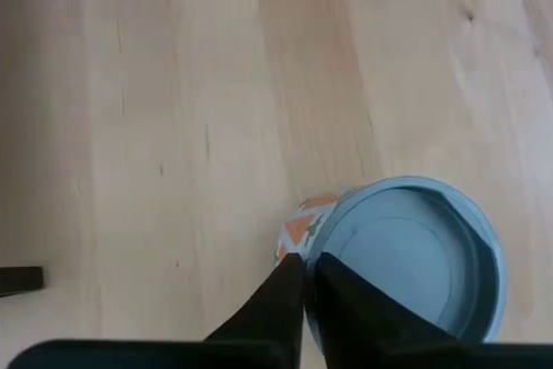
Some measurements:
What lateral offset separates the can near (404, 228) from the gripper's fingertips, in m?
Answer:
Right by 0.035 m.
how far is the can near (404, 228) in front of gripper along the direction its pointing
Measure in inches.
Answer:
0.7 in.
